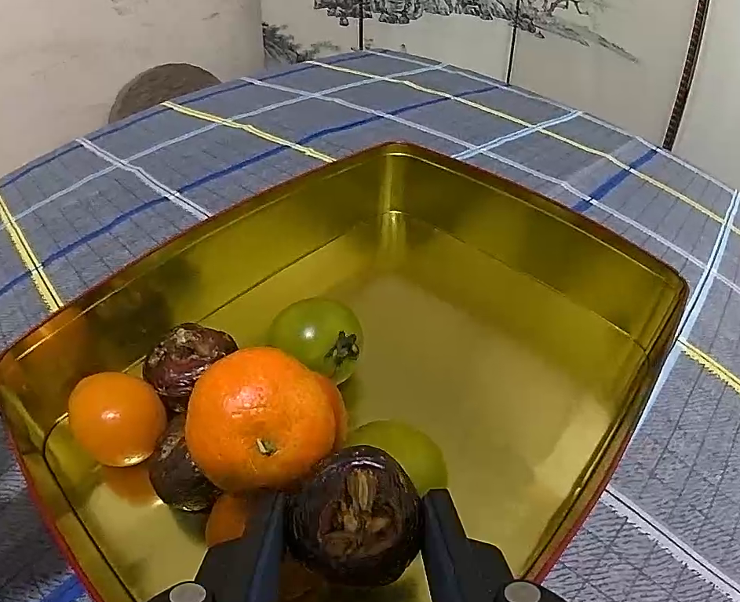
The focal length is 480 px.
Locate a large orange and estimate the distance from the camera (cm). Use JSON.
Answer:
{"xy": [260, 418], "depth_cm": 11.1}

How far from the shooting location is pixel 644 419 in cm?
18.6

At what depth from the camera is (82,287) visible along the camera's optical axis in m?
0.243

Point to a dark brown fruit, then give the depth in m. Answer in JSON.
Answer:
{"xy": [355, 514], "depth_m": 0.101}

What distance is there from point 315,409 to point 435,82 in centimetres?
53.3

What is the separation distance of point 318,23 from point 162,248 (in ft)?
4.987

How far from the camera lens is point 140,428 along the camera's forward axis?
149mm

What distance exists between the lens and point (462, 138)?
0.407 m

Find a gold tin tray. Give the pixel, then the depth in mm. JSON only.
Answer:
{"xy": [512, 238], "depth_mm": 246}

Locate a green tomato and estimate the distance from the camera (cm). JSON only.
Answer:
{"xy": [316, 336], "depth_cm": 17.0}

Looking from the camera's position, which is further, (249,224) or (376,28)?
(376,28)

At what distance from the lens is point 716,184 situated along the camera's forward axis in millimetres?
413

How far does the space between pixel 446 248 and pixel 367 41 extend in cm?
130.0

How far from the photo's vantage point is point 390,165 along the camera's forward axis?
267 mm

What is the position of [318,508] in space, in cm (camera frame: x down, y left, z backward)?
(4.7, 1.2, -10.3)

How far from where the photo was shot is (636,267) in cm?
20.1

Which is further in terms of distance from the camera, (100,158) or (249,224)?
(100,158)

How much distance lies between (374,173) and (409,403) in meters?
0.136

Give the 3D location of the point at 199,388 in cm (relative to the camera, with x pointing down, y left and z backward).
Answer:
(2.2, 4.4, -11.8)

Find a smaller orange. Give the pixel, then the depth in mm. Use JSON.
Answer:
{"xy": [116, 414], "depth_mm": 146}

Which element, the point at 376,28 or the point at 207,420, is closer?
the point at 207,420

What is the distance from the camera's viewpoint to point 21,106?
3.795ft
